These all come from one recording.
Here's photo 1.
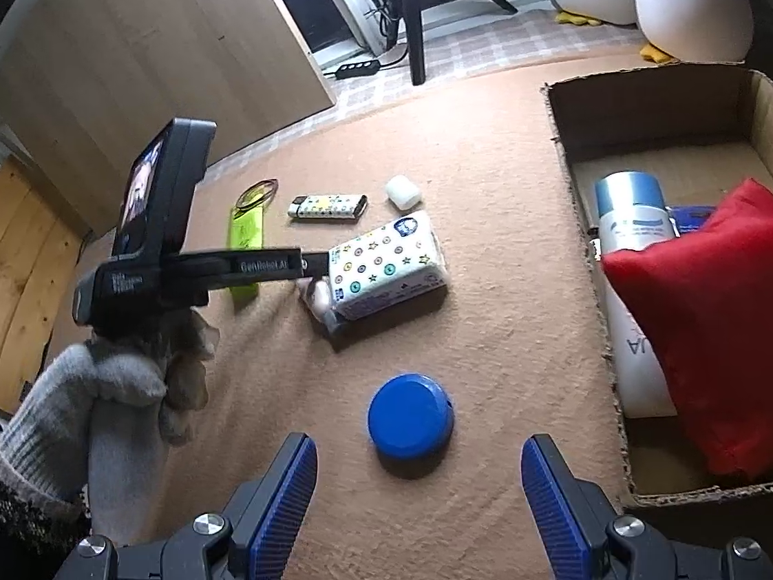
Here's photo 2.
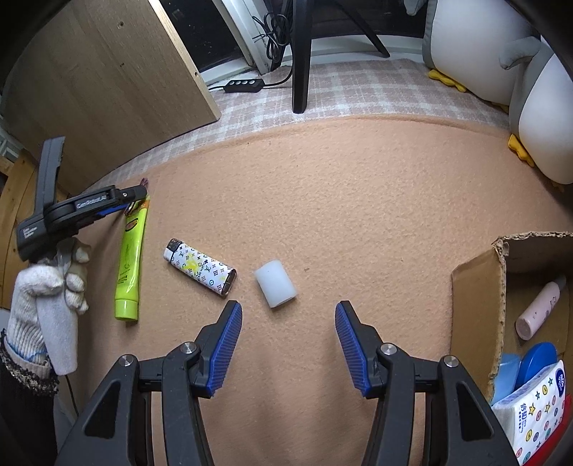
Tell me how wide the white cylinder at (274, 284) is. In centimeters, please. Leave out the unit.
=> 2.1
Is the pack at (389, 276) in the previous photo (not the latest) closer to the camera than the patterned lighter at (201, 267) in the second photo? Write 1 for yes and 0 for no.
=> 0
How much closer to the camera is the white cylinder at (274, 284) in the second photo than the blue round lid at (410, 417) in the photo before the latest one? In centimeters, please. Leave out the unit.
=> 8.6
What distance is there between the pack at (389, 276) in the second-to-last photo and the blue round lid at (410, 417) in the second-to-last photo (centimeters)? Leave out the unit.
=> 8.9
